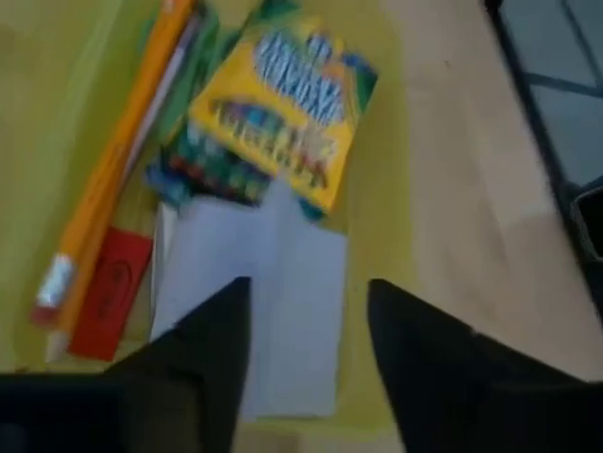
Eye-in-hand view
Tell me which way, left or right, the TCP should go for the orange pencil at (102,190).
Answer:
Left
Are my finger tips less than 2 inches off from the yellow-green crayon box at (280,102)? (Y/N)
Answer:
N
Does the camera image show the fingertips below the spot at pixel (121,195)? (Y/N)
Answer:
Y
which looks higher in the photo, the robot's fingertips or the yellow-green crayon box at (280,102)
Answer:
The yellow-green crayon box at (280,102)
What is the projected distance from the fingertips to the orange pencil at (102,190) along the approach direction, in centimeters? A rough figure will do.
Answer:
4 centimeters
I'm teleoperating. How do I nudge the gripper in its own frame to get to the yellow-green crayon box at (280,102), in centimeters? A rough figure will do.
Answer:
1 centimeter left, 5 centimeters up and 9 centimeters forward
